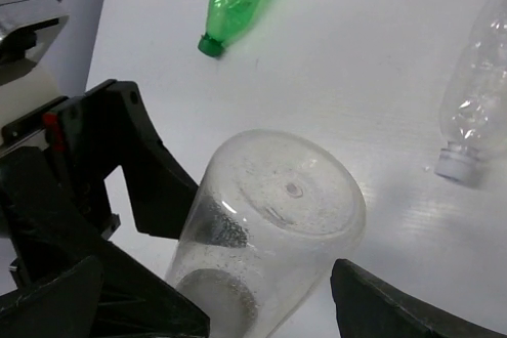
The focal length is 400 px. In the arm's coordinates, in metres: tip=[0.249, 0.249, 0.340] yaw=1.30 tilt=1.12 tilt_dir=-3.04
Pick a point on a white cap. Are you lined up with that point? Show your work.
White cap: pixel (457, 167)
Spot straight below the gripper: (269, 267)
Error right in the image ~ 0.048 m
Error up in the image ~ 0.086 m
Image right, in the arm's axes = (cos(yaw), sin(yaw)) = (cos(1.30), sin(1.30)) = (0.267, 0.964)
Image up, in the arm's axes = (-sin(yaw), cos(yaw)) = (-0.964, 0.267)
Move = error right * image right + error up * image up = 0.048 * (0.267, 0.964) + 0.086 * (-0.964, 0.267) = (-0.070, 0.069) m
Target = tip + move = (0.249, 0.249) + (-0.070, 0.069) = (0.179, 0.318) m
Length of the move = sqrt((-0.070)**2 + 0.069**2) = 0.098 m
Lined up (within 0.02 m)? 0.098 >= 0.02, so no
